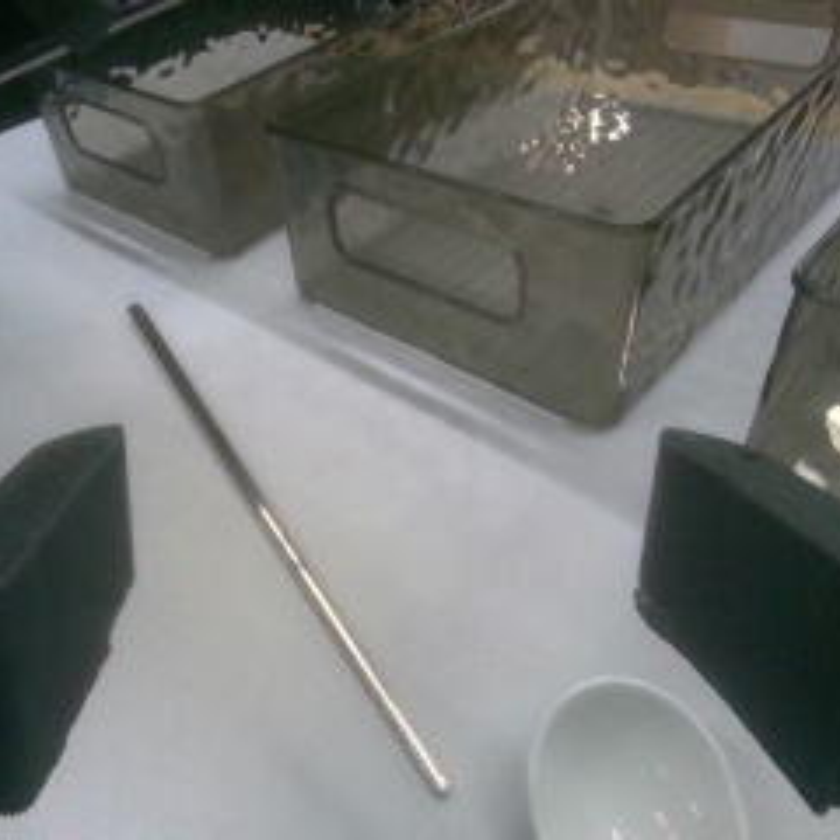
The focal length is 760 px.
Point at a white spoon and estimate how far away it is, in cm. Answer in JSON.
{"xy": [628, 771], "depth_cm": 16.3}
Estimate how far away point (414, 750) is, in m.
0.184
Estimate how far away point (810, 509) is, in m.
0.075
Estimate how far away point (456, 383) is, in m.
0.280
